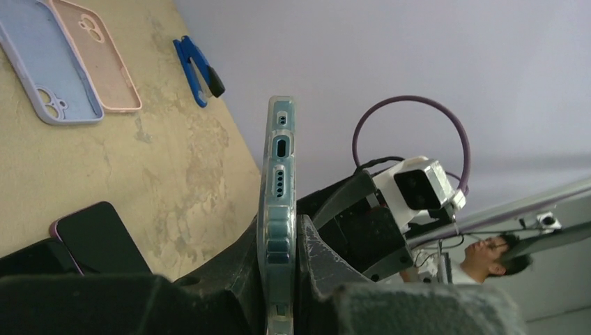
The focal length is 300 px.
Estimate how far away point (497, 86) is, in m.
0.701
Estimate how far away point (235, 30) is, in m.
0.738
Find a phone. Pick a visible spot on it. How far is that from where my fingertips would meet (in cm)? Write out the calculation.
Where the fingertips would meet: at (284, 221), depth ≈ 14.8 cm
Phone: at (91, 232), depth ≈ 30.2 cm
Forward = object depth - fingertip depth = 30.2 - 14.8 = 15.4 cm
Right of the fingertips ≈ -20.5 cm
Down from the fingertips ≈ 3.8 cm
Total distance = sqrt(forward^2 + right^2 + down^2) = sqrt(15.4^2 + (-20.5)^2 + 3.8^2) = 25.9 cm
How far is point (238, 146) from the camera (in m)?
0.739
